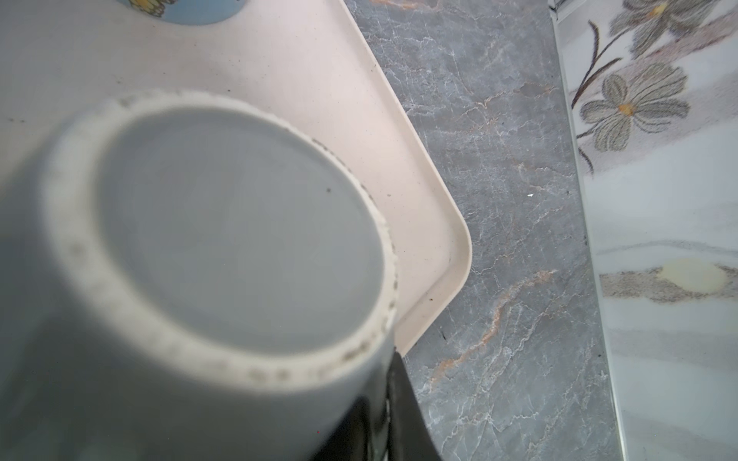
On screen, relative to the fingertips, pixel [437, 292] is higher.
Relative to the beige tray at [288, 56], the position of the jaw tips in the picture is lower.
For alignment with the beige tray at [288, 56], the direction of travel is left.
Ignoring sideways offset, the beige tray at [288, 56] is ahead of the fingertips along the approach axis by 12.9 centimeters.
